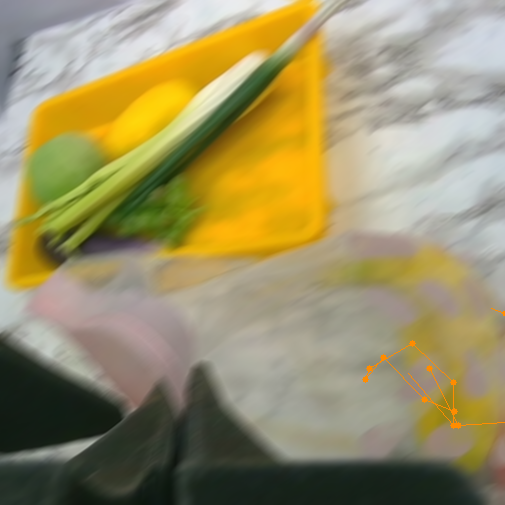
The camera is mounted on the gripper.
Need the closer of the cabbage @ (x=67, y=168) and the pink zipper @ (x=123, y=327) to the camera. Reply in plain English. In the comparison between the cabbage @ (x=67, y=168) and the pink zipper @ (x=123, y=327), the closer to the camera is the pink zipper.
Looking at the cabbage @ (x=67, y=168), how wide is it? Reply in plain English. The real width of the cabbage @ (x=67, y=168) is roughly 0.088m.
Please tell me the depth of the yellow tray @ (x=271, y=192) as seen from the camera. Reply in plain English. The distance from the camera to the yellow tray @ (x=271, y=192) is 0.505m.
